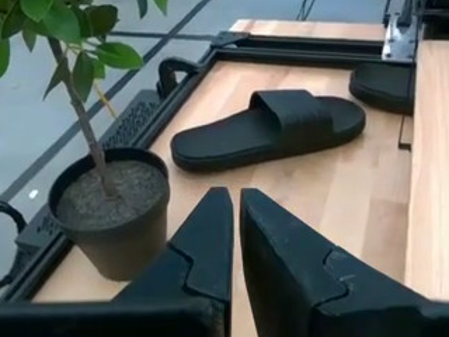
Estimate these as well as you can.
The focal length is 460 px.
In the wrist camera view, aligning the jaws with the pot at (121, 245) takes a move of 8 cm left and 19 cm down.
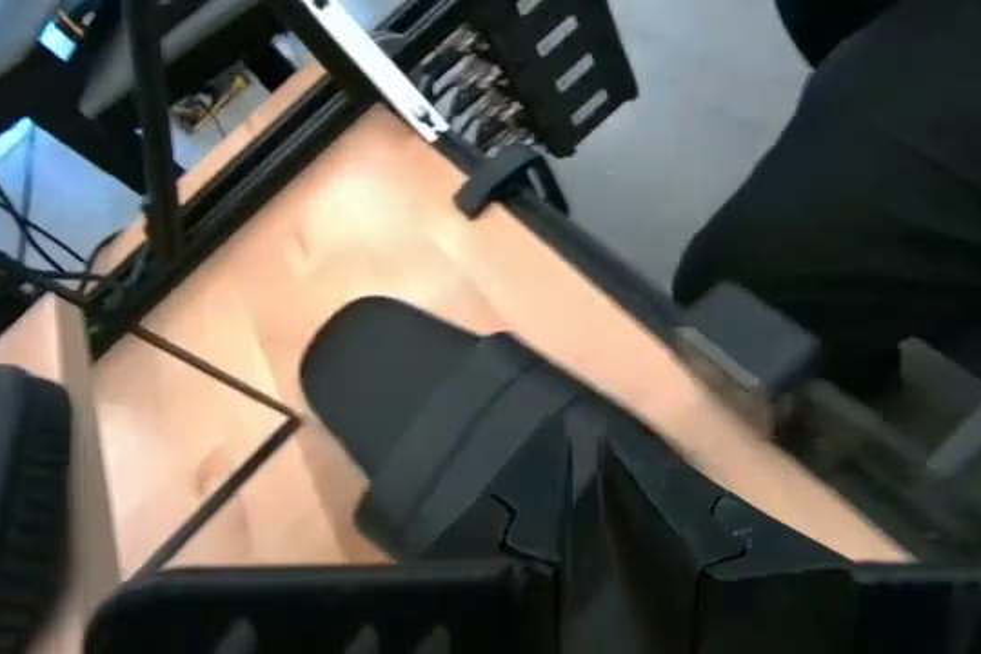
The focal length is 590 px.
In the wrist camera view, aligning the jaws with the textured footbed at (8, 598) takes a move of 14 cm left and 6 cm down.
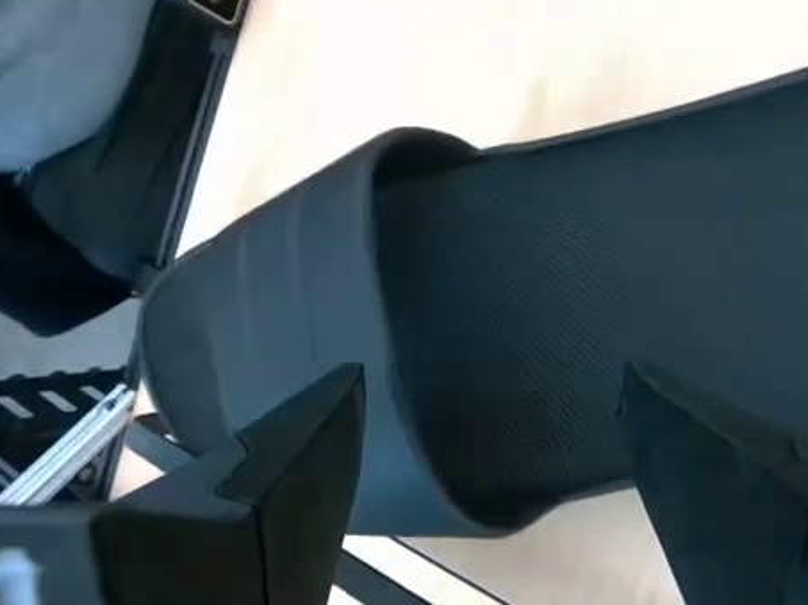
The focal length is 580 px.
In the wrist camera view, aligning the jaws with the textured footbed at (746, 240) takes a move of 6 cm right and 2 cm up.
